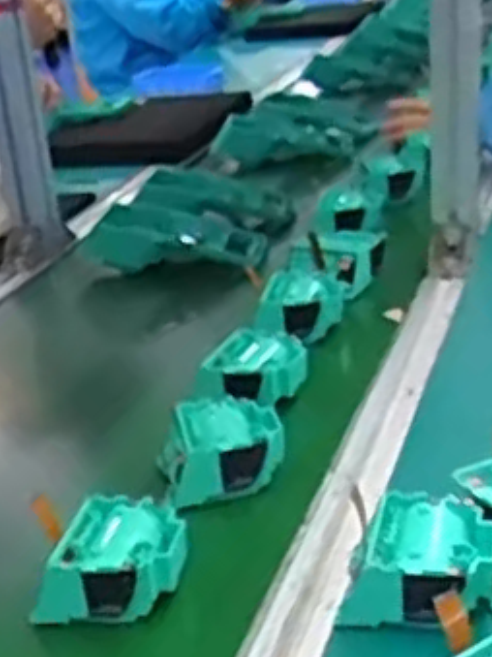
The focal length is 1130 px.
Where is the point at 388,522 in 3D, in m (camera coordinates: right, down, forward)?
(0.076, 0.103, 0.595)

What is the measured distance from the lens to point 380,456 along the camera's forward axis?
2.445ft

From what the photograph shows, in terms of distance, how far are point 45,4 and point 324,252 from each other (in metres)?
0.87

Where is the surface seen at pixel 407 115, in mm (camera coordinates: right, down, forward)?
(212, -278, 1535)

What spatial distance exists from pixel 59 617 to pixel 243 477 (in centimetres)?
16.0

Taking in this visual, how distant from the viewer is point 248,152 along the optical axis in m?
1.56

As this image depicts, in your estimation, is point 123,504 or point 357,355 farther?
point 357,355

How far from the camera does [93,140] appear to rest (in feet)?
5.86

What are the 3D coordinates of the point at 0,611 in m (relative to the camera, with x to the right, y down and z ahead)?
(-0.193, 0.223, 0.869)

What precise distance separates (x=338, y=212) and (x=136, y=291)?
224 millimetres

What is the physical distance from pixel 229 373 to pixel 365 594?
11.01 inches

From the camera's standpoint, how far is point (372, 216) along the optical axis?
1.18m

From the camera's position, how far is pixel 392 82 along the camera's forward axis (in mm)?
2052

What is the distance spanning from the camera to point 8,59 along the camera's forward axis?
1.17 m

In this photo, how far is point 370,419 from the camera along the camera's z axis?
0.82 m

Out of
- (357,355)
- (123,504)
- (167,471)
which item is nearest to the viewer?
(123,504)

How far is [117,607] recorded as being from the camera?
1.932 feet

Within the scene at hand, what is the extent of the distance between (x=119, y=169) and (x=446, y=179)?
0.74m

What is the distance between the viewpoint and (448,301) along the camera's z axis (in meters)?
1.02

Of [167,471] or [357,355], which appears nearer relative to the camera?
[167,471]

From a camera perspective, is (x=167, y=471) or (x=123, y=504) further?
(x=167, y=471)

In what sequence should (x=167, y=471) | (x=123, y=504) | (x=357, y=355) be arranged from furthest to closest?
(x=357, y=355)
(x=167, y=471)
(x=123, y=504)

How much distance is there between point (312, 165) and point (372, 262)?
1.736 ft
